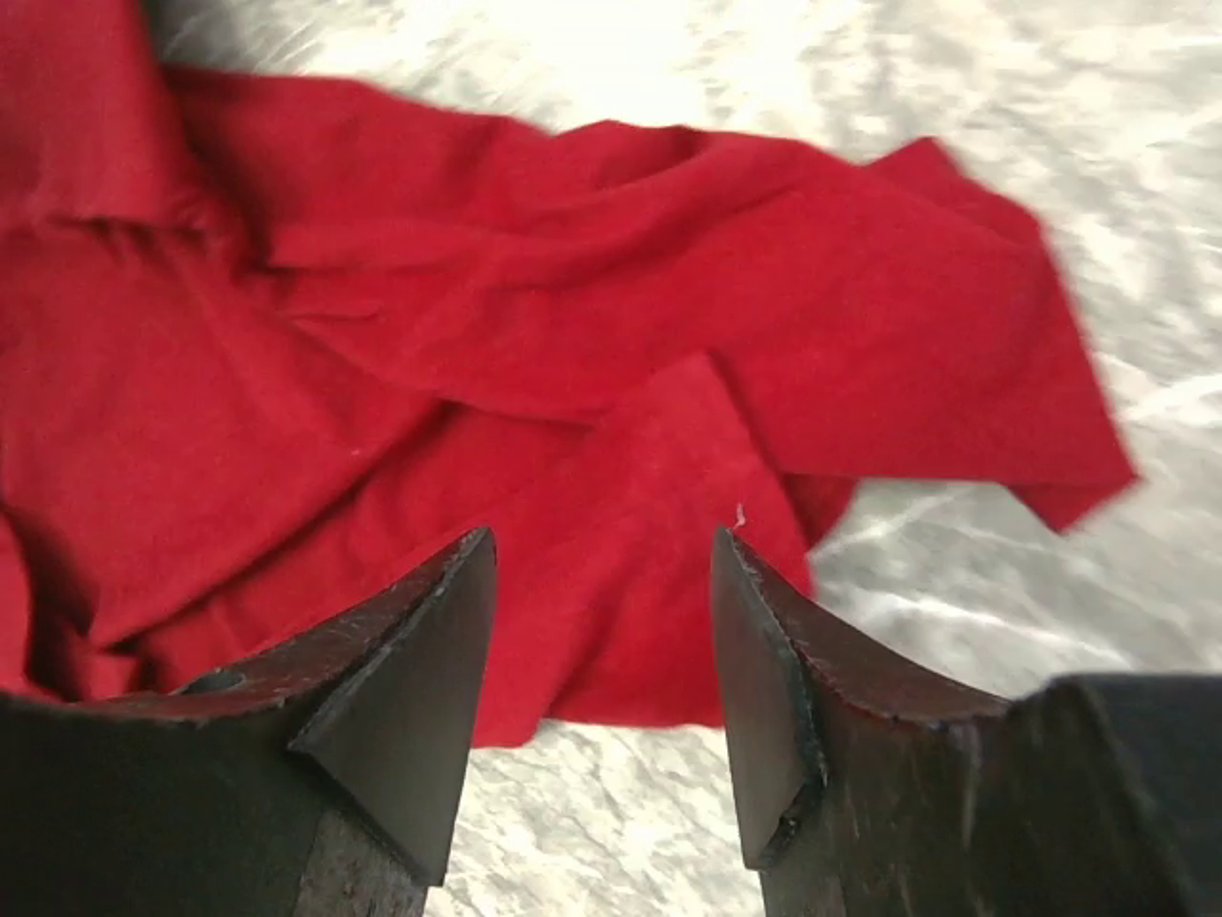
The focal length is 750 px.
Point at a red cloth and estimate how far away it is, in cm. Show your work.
Location: (329, 325)
Edge pixels: (514, 741), (579, 130)
Apparent size = √((579 - 514)² + (741 - 130)²) = 614 px
Physical size ≈ 22.4 cm
Distance from the camera = focal length × physical size / apparent size = 750 × 22.4 / 614 = 27.4 cm
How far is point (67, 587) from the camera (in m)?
0.344
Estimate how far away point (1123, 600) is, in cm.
25.1
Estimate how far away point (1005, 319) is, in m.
0.217
